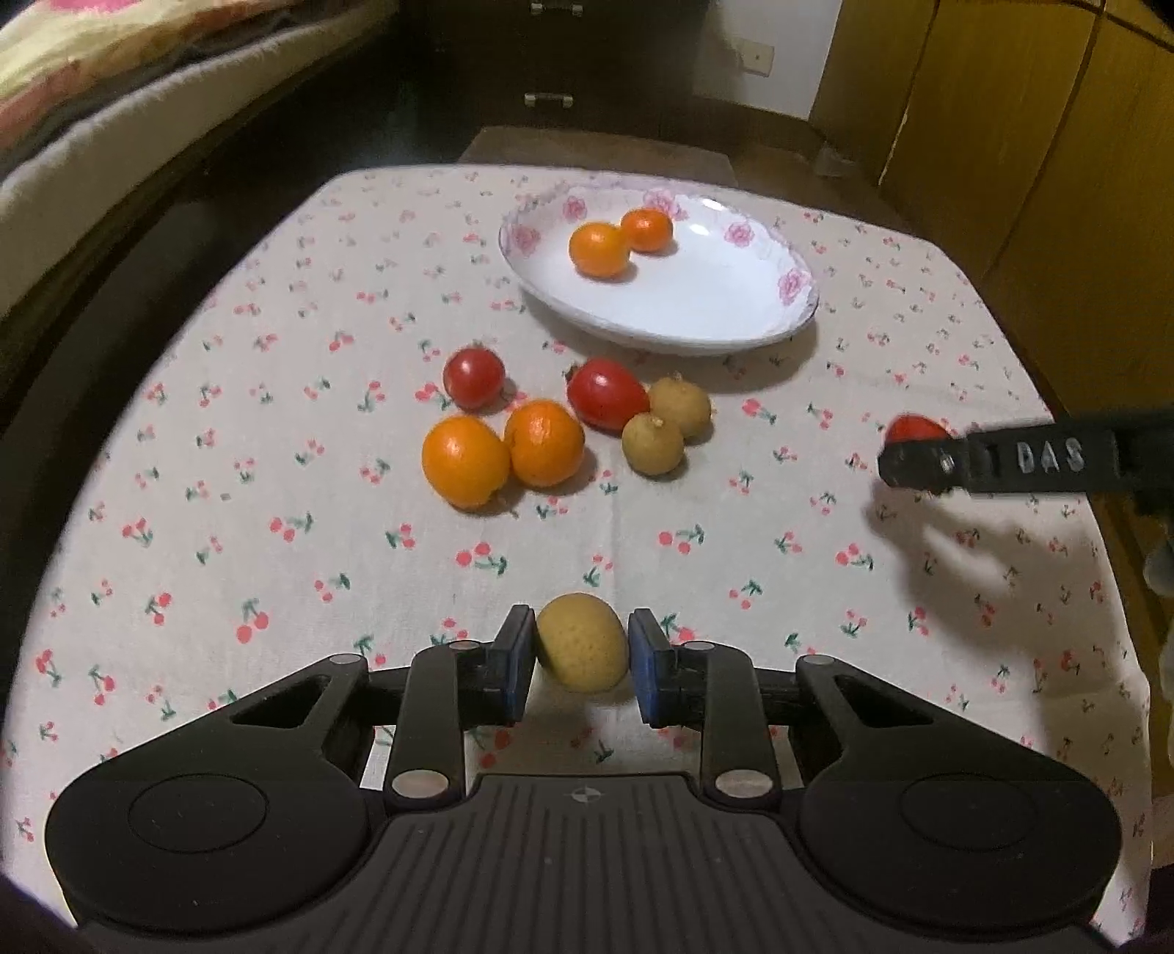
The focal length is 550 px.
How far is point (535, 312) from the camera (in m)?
0.296
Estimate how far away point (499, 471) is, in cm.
20.9
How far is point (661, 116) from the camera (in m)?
0.915
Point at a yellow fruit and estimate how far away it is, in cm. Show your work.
Pixel: (581, 640)
Edge pixels: (575, 592), (592, 696)
Apparent size = sqrt((592 - 575)^2 + (696 - 592)^2) = 105 px
Physical size ≈ 2.9 cm
Depth = focal length * physical size / apparent size = 550 * 2.9 / 105 = 15.2 cm
